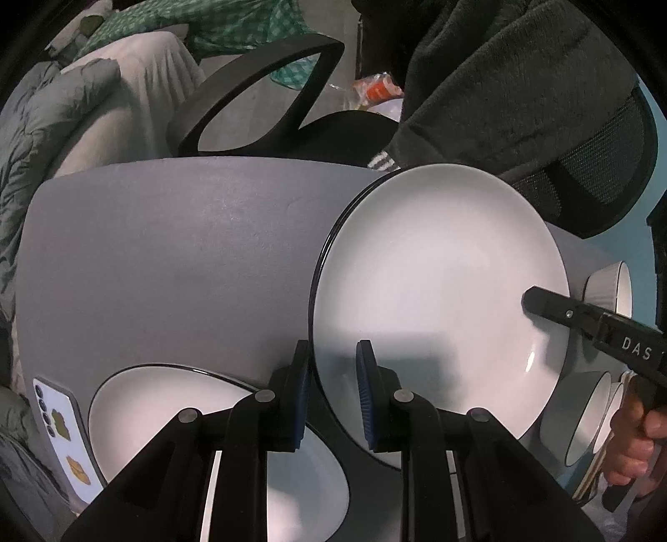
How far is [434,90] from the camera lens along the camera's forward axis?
272 mm

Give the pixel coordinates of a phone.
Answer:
(62, 437)

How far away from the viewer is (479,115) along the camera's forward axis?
260 mm

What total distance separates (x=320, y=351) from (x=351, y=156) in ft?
1.117

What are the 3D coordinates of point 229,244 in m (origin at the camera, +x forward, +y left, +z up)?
(0.132, 0.058, 0.021)

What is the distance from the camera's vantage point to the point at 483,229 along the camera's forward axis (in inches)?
5.20

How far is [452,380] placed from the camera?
133 mm

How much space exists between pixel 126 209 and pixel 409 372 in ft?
0.649

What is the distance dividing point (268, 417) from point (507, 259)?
0.155 meters

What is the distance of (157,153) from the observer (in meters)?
0.550

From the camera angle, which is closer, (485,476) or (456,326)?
(485,476)

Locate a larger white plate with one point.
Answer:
[172,409]

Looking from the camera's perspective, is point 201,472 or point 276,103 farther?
point 276,103

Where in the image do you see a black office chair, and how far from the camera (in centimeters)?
(258,91), 77.1 centimeters

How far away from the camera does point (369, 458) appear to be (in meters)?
0.141

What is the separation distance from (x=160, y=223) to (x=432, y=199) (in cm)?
15.4

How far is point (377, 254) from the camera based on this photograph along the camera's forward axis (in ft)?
0.393

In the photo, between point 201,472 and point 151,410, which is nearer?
point 201,472

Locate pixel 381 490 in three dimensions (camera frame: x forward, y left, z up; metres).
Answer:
(0.141, -0.034, -0.153)

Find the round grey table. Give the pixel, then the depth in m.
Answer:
(187,258), 0.127 m

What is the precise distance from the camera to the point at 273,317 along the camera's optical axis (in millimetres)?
135
